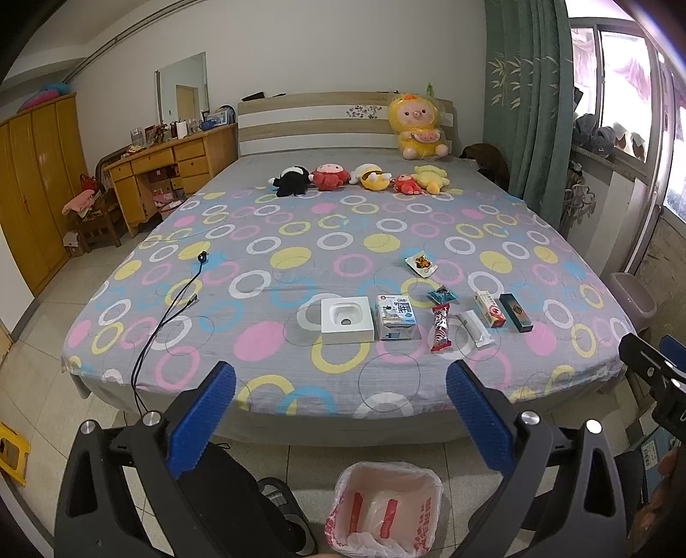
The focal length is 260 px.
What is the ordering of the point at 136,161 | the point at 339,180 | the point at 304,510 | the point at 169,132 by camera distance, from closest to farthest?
the point at 304,510
the point at 339,180
the point at 136,161
the point at 169,132

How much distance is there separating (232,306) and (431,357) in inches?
17.00

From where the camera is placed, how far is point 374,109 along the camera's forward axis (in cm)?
170.0

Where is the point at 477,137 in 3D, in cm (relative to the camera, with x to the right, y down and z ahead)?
(120.4, -131.0, 179.1)

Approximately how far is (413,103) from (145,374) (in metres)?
2.03

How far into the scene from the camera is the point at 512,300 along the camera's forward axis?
532 mm

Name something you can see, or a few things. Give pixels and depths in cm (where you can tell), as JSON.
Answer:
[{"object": "blue wrapper", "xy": [442, 295], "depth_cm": 54.7}, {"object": "white wrapper", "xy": [474, 329], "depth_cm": 47.3}, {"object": "black cable", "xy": [158, 328]}, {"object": "red-white box", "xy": [489, 308], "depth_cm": 50.5}, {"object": "milk carton", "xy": [395, 318], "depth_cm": 46.8}, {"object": "small packet", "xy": [422, 264], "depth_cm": 65.8}]

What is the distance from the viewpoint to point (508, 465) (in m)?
0.06

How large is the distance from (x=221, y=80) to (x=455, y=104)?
200.9 cm

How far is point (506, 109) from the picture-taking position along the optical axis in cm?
130.7

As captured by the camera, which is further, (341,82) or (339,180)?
(341,82)

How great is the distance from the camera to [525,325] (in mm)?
467

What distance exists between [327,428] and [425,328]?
0.881ft

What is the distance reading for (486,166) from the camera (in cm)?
154.7

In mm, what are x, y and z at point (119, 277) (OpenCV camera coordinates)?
(-751, -36, 663)

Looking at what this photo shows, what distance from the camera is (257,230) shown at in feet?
2.80

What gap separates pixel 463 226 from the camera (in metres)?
0.85

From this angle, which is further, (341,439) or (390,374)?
(341,439)
